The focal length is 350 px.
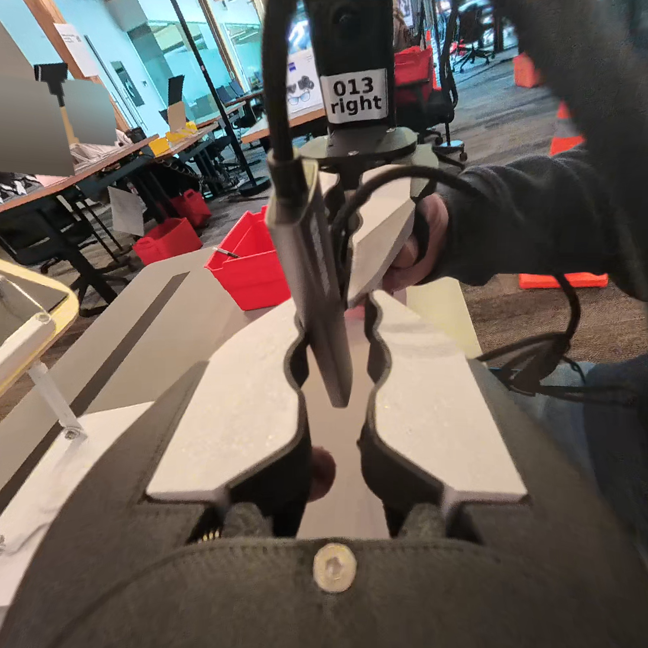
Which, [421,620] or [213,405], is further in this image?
[213,405]

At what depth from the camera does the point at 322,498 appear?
1.036 feet

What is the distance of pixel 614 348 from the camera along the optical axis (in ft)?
3.56

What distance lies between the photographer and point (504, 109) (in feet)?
10.94

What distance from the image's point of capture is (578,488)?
0.200 ft

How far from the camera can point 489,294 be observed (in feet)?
4.80

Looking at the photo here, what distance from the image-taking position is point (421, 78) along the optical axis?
209.7cm

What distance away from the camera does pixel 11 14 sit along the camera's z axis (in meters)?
4.88

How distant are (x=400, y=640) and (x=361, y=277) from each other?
0.11 m

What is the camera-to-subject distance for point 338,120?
230 mm

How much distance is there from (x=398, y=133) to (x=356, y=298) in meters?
0.14

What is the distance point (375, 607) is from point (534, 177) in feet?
0.99

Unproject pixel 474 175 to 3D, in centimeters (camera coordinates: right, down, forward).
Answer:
(11.4, -11.3, 25.9)

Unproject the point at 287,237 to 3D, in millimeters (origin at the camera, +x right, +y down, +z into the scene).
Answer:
(-9, -21, 83)

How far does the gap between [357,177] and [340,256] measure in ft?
0.28

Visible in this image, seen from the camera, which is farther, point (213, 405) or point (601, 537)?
point (213, 405)

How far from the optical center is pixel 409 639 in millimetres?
42

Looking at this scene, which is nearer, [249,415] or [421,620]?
[421,620]

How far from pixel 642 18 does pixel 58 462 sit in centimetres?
304.1

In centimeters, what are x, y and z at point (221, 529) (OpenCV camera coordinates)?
(-1.9, 3.7, 6.4)

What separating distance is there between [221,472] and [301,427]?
0.058ft
